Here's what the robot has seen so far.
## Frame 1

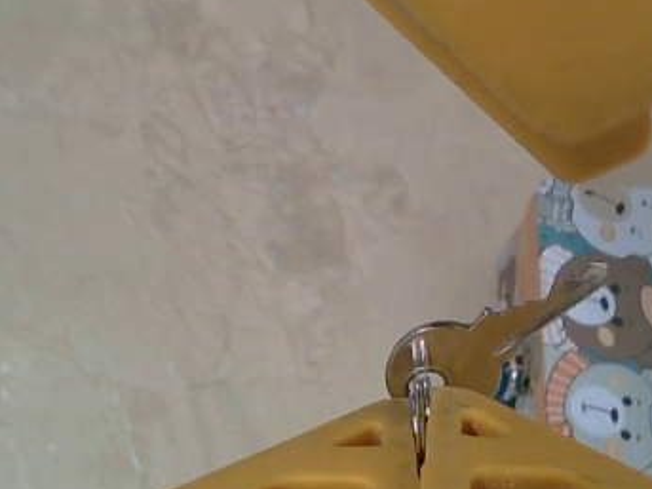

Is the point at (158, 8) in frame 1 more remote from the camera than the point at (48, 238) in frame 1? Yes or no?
Yes.
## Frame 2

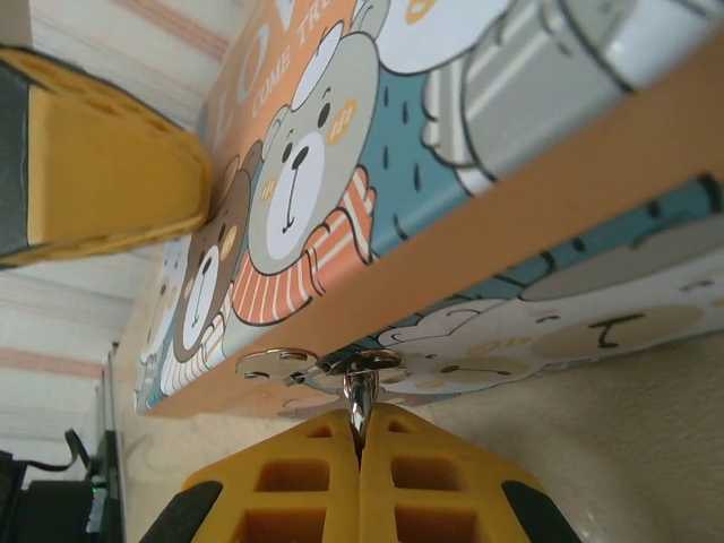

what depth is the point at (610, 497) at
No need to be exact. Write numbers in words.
Ninety-three millimetres.
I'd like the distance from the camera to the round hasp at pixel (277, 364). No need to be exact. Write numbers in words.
Eighty-three millimetres.
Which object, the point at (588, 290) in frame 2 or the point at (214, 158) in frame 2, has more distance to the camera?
The point at (214, 158) in frame 2.
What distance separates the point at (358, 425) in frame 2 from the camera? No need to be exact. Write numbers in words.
Eighty-two millimetres.
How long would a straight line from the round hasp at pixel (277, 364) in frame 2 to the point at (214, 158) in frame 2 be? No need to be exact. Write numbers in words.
Seventy-nine millimetres.
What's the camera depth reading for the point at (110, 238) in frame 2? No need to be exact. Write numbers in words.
One hundred ten millimetres.
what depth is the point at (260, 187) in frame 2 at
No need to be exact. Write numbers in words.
Ninety millimetres.
